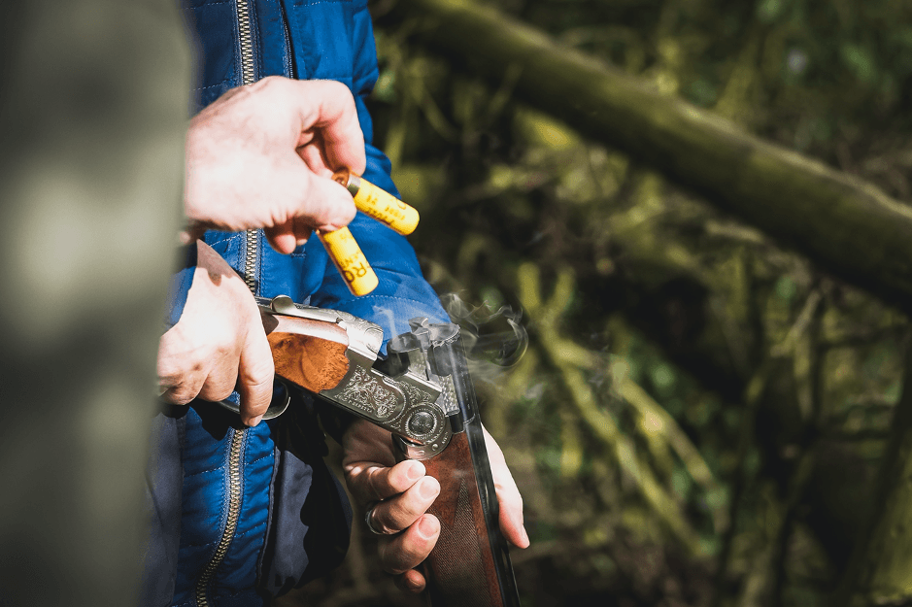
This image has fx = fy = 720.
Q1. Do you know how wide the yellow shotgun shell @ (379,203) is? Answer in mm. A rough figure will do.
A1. 18

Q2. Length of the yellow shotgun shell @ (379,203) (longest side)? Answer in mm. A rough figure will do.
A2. 58

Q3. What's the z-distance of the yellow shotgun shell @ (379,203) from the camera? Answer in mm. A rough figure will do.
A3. 426

